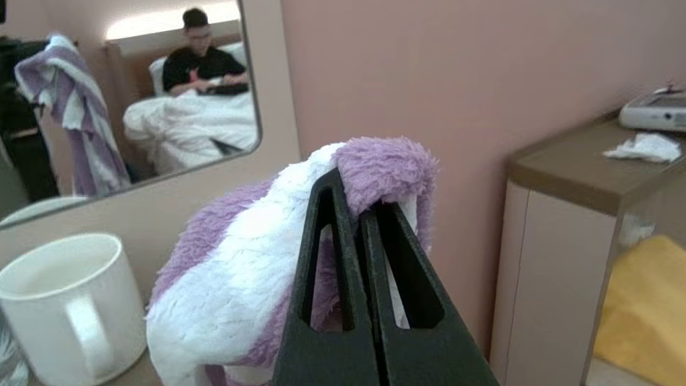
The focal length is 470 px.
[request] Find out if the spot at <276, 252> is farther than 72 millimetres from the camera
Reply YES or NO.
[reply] YES.
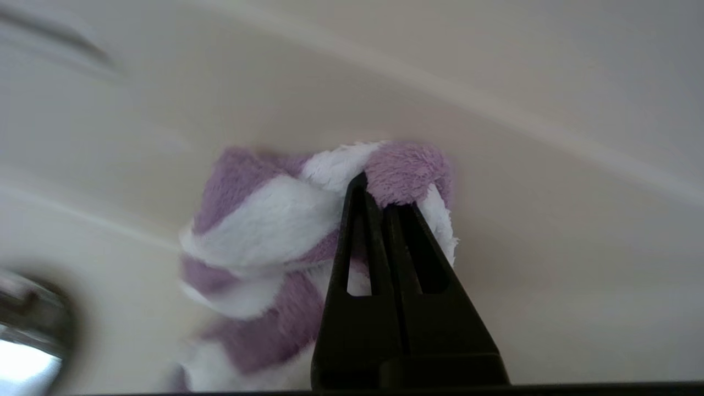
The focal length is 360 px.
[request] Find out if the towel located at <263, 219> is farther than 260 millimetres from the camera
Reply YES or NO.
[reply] NO.
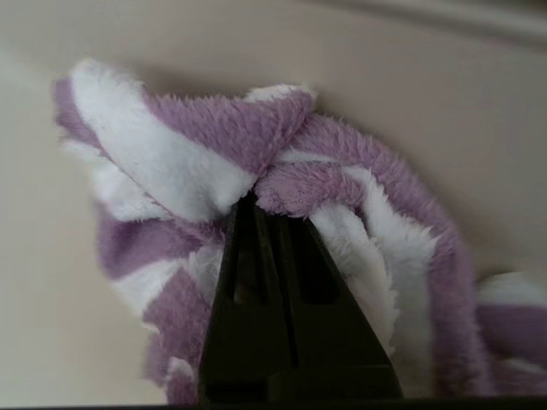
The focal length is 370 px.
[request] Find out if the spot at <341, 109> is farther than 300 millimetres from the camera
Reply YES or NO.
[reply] NO.
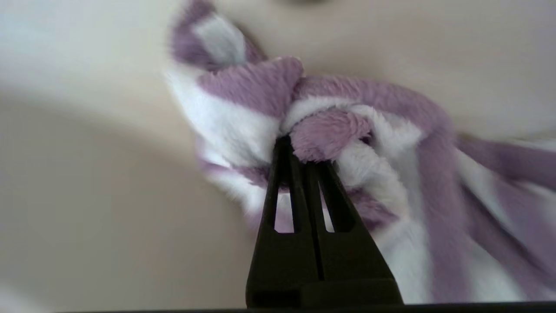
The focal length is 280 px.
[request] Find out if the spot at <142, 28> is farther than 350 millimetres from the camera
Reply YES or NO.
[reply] NO.
